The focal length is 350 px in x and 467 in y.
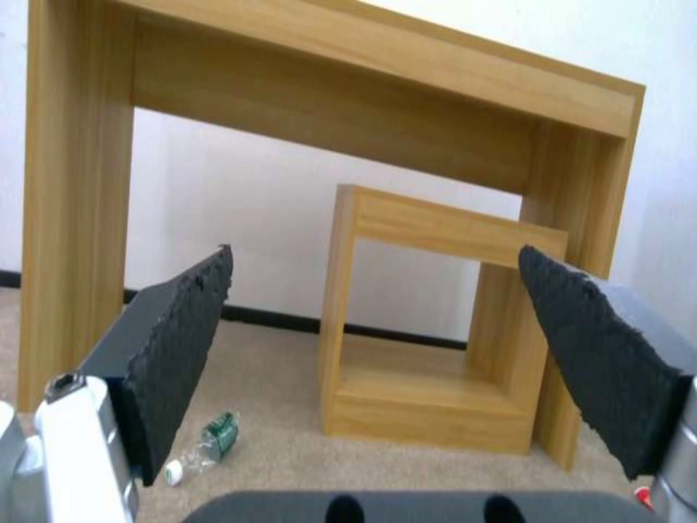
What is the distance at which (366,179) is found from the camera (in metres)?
1.42

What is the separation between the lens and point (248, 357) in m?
1.14

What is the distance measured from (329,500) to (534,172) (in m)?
1.29

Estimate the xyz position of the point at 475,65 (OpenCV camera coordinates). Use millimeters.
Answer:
(292, -337, 799)

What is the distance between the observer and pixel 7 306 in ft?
3.65

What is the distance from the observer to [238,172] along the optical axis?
4.423 feet

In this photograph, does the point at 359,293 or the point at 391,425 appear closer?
the point at 391,425

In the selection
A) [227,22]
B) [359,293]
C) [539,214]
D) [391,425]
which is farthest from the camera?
[359,293]

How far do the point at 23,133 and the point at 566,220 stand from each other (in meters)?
1.81

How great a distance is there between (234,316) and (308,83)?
73.4cm

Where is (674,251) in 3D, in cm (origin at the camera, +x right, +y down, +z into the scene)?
(157.0, -3.0, 165.7)

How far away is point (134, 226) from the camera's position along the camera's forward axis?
4.288 ft

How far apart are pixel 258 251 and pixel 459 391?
0.84 meters

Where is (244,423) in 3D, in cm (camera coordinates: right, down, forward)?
(-25.2, 29.5, 83.4)

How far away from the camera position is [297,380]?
1.07m

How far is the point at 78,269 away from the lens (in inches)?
32.81

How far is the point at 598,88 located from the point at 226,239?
124.0cm

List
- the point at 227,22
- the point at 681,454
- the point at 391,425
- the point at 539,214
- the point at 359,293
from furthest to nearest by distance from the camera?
the point at 359,293, the point at 539,214, the point at 391,425, the point at 227,22, the point at 681,454

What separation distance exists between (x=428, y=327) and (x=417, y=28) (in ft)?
3.14

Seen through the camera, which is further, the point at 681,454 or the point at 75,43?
the point at 75,43

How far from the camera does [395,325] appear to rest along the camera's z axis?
1472mm

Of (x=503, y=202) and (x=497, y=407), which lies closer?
(x=497, y=407)

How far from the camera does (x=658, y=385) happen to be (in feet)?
0.24
